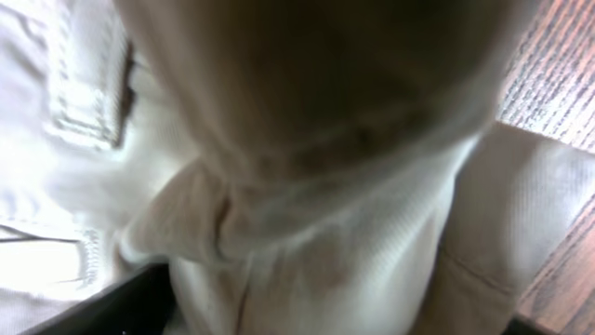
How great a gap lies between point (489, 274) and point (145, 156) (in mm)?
102

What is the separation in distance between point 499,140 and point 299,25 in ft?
0.19

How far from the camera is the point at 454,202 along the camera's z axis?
0.08 meters

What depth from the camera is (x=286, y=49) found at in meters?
0.07

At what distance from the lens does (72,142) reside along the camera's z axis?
9.5 centimetres

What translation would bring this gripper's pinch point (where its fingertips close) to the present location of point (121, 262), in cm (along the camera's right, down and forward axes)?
(-6.2, 0.0, 1.0)

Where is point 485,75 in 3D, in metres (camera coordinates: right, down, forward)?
(0.046, -0.023, 0.074)

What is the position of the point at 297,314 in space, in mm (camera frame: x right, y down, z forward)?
(0, 33, 68)

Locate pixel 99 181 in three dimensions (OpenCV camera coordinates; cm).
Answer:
(-6.5, 0.4, 9.9)

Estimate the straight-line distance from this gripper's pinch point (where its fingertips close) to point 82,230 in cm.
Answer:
7.7

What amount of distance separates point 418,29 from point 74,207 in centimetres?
11.9

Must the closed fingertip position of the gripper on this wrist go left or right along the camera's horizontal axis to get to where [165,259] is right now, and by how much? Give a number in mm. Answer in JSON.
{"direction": "left", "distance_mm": 35}

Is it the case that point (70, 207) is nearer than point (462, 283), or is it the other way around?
point (462, 283)

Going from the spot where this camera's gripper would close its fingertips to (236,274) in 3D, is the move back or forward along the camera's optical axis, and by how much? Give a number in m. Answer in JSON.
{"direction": "back", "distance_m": 0.024}

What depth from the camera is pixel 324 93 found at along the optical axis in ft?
0.25

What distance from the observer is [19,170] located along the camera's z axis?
9.9 centimetres

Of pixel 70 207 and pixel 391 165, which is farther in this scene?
pixel 70 207

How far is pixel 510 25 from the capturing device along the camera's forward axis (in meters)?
0.07

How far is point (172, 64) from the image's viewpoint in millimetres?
79

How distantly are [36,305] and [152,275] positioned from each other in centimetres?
8.8

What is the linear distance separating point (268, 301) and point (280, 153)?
0.04 metres

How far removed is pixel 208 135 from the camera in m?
0.08

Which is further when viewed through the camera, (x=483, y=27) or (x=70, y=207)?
(x=70, y=207)

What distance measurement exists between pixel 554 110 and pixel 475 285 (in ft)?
0.15

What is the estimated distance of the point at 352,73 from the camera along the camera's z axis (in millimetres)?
74
